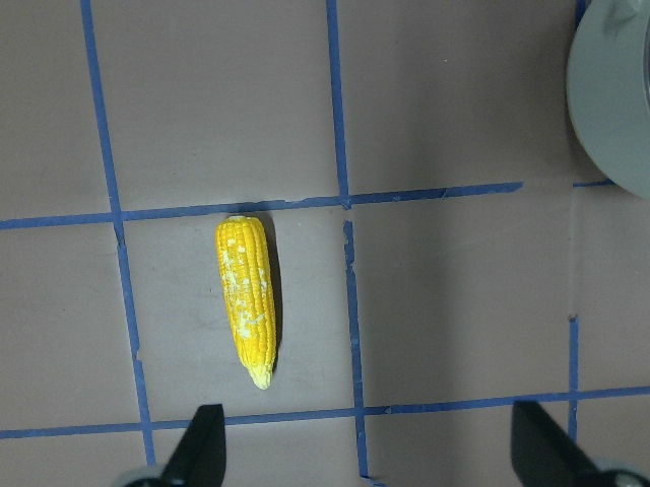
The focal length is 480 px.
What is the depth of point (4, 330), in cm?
50.3
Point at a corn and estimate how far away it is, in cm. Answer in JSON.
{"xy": [240, 238], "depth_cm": 44.5}
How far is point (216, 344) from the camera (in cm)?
50.8
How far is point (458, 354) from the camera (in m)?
0.513
